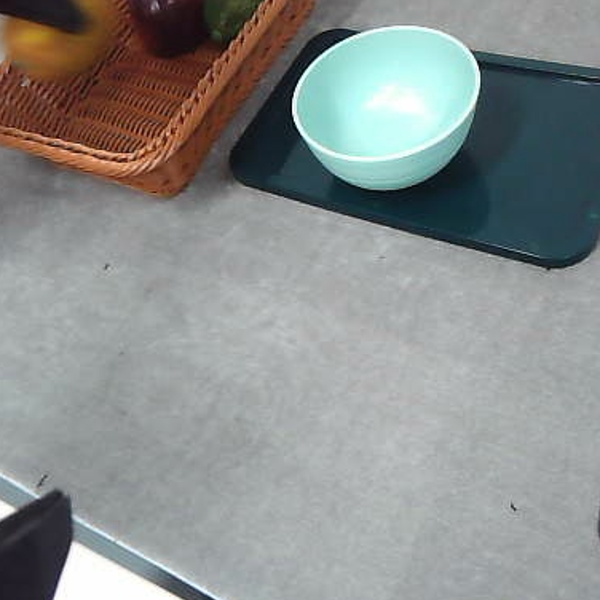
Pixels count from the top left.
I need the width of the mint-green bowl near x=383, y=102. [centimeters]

12.0

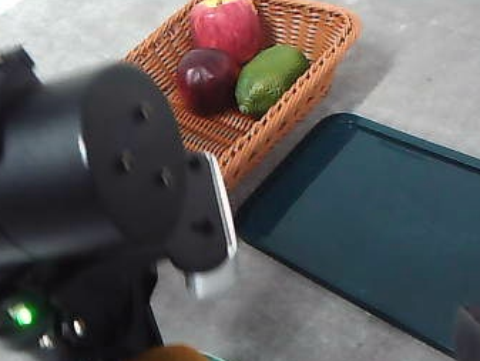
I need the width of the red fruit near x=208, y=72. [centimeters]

5.4

